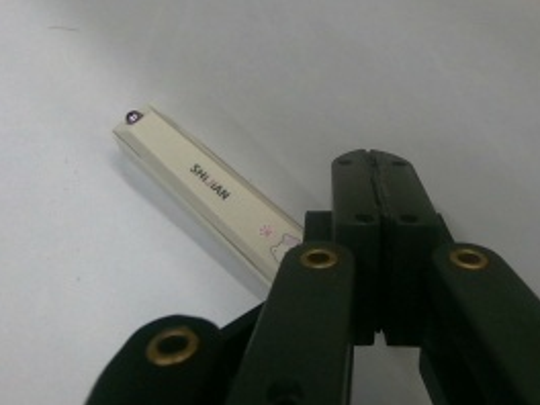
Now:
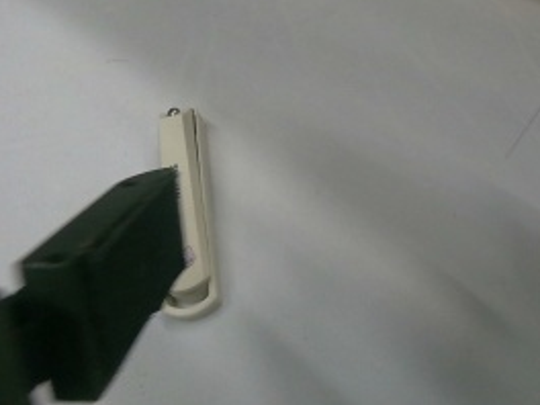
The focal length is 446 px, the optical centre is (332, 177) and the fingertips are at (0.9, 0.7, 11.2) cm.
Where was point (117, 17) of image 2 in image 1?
out of view
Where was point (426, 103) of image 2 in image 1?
[450, 125]
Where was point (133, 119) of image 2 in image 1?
[78, 113]
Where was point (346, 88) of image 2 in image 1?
[352, 95]
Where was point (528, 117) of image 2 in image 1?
out of view
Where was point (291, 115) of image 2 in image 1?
[281, 125]
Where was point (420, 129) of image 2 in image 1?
[441, 161]
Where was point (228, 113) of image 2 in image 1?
[200, 116]
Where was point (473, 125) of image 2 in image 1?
[507, 161]
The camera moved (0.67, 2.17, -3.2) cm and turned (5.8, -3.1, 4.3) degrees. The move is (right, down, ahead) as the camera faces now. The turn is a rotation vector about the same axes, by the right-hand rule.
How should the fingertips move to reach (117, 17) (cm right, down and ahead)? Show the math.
In image 1: out of view, so can't triangulate
Depth ~ 20.7 cm
Right of the camera = (x - centre x) * depth / focal length = (117 - 332) * 20.7 / 446 = -10.0 cm
Down from the camera = (y - centre y) * depth / focal length = (17 - 177) * 20.7 / 446 = -7.4 cm
From the fingertips = (right, down, depth) - fingertips = (-10.0, -7.4, 20.7) - (0.9, 0.7, 11.2) = (-10.9, -8.1, 9.5) cm
If I closed now, would that point be between the fingertips? no
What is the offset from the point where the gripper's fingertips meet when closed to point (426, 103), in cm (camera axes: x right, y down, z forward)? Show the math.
In image 1: (450, 125)
Lens distortion: small
Without the rotation = (450, 125) rotated by (-5.8, 3.1, -4.3) degrees = (473, 160)
Shift in y = 160 - 103 = 57 px
Pixels from centre = 160 - 177 = -17 px
Depth = (focal length * move down - pixels from centre * move ahead) / shift = (446 * 2.17 - (-17) * (-3.2)) / 57 = (967.82 - 54.4) / 57 = 913.42 / 57 = 16.0 cm
Right of the camera = (x - centre x) * depth / focal length = (426 - 332) * 16.0 / 446 = 3.4 cm
Down from the camera = (y - centre y) * depth / focal length = (103 - 177) * 16.0 / 446 = -2.7 cm
From the fingertips = (right, down, depth) - fingertips = (3.4, -2.7, 16.0) - (0.9, 0.7, 11.2) = (2.5, -3.4, 4.8) cm
If I closed now, would that point be between the fingertips? no
